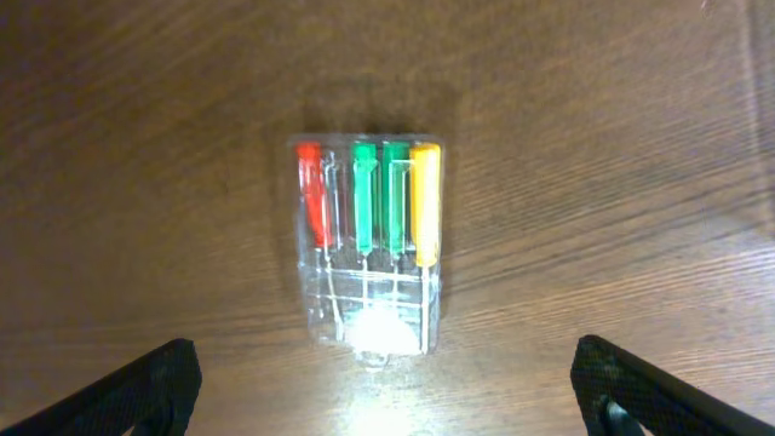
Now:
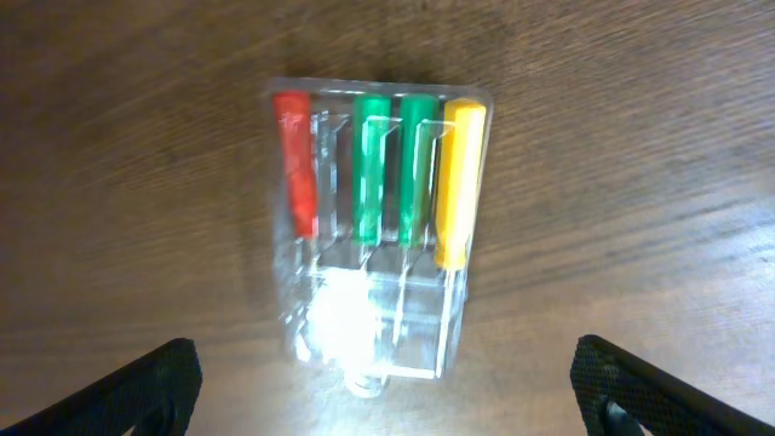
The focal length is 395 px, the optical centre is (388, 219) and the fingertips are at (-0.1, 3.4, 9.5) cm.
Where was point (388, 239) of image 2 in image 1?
[378, 247]
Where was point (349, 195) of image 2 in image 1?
[348, 215]
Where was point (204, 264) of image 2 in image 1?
[249, 270]
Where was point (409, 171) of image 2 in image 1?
[388, 196]
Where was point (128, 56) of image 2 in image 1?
[200, 123]
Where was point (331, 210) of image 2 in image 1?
[336, 226]
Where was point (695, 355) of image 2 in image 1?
[639, 338]
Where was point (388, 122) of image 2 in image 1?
[370, 163]
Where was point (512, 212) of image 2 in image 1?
[474, 224]
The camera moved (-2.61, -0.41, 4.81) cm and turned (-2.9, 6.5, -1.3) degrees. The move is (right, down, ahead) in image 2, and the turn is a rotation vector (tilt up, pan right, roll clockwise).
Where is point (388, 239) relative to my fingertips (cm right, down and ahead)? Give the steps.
In image 1: (378, 247)
Lens distortion: small
Corrected for the turn = (378, 247) rotated by (2.9, -6.5, 1.3) degrees = (332, 226)
Shift in x = 332 - 388 = -56 px
Pixels from centre = 332 - 388 = -56 px
Depth = (focal length * move right - pixels from centre * move ahead) / shift = (395 * (-2.61) - (-56) * 4.81) / (-56) = (-1030.95 - (-269.36)) / (-56) = -761.59 / (-56) = 13.6 cm
Right of the camera = (x - centre x) * depth / focal length = (388 - 388) * 13.6 / 395 = 0.0 cm
Down from the camera = (y - centre y) * depth / focal length = (239 - 219) * 13.6 / 395 = 0.7 cm
From the fingertips = (right, down, depth) - fingertips = (0.0, 0.7, 13.6) - (-0.1, 3.4, 9.5) = (0.1, -2.7, 4.1) cm
Between the fingers? no
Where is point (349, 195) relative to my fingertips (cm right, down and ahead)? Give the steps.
In image 1: (348, 215)
Lens distortion: small
Corrected for the turn = (348, 215) rotated by (2.9, -6.5, 1.3) degrees = (302, 193)
Shift in x = 302 - 349 = -47 px
Pixels from centre = 302 - 388 = -86 px
Depth = (focal length * move right - pixels from centre * move ahead) / shift = (395 * (-2.61) - (-86) * 4.81) / (-47) = (-1030.95 - (-413.66)) / (-47) = -617.29 / (-47) = 13.1 cm
Right of the camera = (x - centre x) * depth / focal length = (349 - 388) * 13.1 / 395 = -1.3 cm
Down from the camera = (y - centre y) * depth / focal length = (195 - 219) * 13.1 / 395 = -0.8 cm
From the fingertips = (right, down, depth) - fingertips = (-1.3, -0.8, 13.1) - (-0.1, 3.4, 9.5) = (-1.2, -4.2, 3.6) cm
Between the fingers? no
